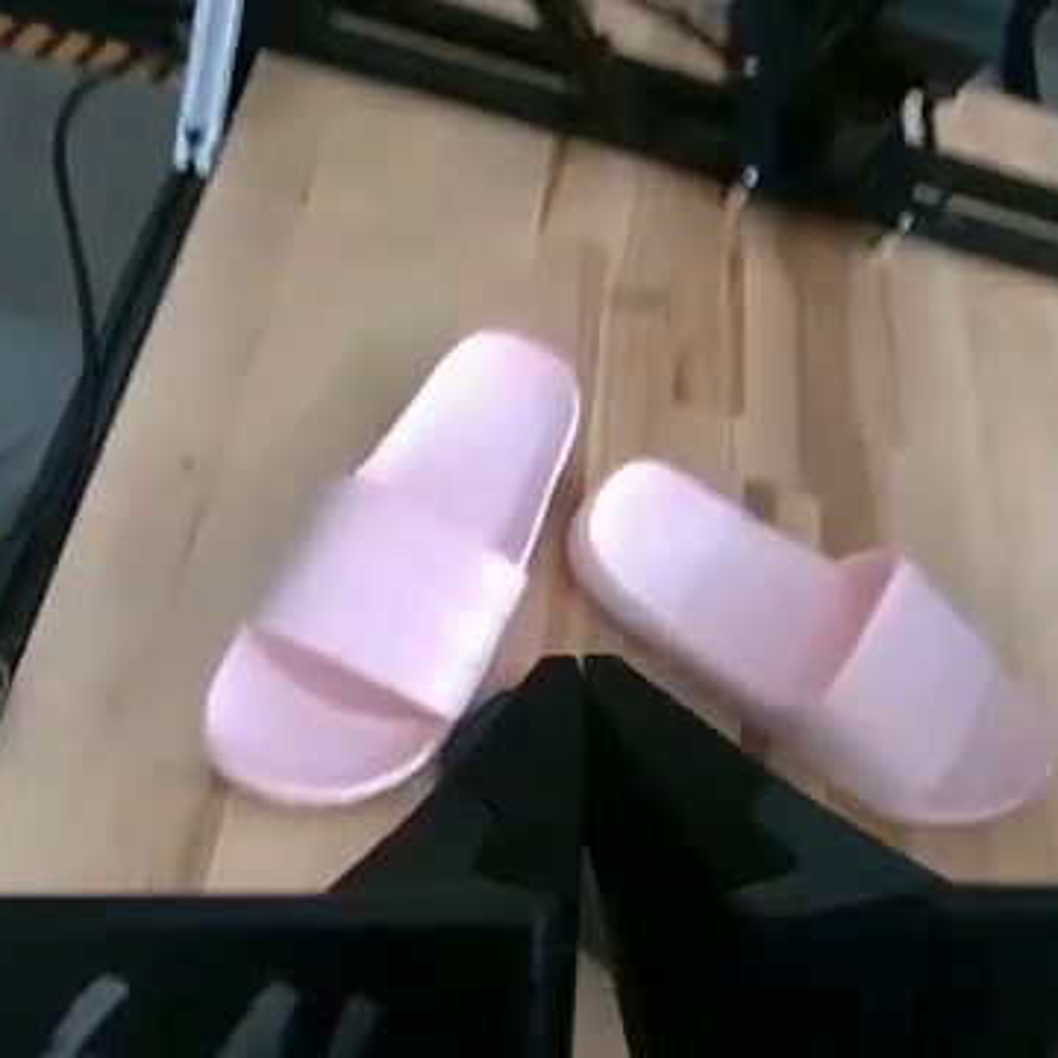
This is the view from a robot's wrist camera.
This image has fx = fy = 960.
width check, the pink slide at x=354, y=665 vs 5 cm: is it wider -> yes
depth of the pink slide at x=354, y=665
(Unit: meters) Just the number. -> 0.367
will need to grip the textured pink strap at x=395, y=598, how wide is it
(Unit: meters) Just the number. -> 0.087
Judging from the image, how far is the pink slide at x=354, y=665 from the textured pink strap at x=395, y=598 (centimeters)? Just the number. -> 3.0
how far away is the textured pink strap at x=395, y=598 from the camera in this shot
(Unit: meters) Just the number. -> 0.373
